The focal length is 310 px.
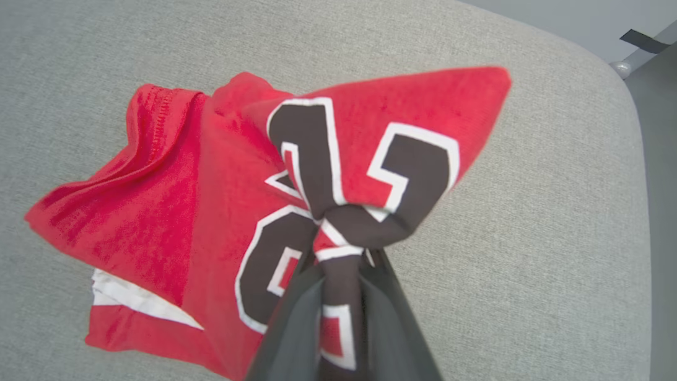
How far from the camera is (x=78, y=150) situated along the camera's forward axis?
21.2 cm

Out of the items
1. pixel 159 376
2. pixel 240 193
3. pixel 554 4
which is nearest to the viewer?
pixel 240 193

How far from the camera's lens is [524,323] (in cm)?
22.4

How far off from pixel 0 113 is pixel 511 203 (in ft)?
1.32

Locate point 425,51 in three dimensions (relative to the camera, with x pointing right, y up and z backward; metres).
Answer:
(0.080, 0.129, -0.286)

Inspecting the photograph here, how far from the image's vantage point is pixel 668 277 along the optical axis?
0.28m

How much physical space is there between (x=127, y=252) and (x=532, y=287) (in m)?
0.28

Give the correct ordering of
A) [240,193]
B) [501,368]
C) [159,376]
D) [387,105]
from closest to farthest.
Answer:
[387,105]
[240,193]
[159,376]
[501,368]

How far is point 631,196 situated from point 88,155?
1.486ft

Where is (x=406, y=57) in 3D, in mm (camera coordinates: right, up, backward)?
(61, 120, -279)

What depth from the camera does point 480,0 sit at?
469mm

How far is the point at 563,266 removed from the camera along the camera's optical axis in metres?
0.24

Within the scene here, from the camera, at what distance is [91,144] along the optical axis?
214 millimetres

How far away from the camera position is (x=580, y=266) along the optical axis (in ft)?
0.80

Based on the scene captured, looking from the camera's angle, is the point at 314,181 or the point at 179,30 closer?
the point at 314,181

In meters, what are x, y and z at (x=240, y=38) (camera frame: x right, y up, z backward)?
(-0.085, 0.130, -0.260)

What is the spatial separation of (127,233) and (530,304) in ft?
0.92

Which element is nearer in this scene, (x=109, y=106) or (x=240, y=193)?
(x=240, y=193)

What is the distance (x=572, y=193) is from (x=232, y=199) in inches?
10.97

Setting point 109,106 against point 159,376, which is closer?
point 159,376

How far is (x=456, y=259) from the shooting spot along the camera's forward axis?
0.23m

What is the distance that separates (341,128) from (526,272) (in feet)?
0.72

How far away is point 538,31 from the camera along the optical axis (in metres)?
0.33
